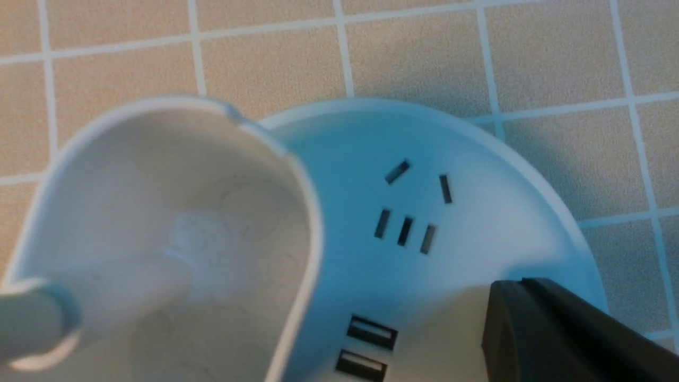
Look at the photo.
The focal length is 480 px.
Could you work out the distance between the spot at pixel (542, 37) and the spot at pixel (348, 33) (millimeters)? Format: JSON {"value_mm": 65}
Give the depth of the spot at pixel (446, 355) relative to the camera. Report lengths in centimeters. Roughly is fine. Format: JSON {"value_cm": 12}
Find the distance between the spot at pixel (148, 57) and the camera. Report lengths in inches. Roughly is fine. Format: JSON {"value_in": 6}
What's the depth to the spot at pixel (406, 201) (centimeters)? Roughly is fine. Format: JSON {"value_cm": 12}
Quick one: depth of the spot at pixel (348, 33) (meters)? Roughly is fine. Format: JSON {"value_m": 0.16}
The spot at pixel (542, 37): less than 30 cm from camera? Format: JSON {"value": true}
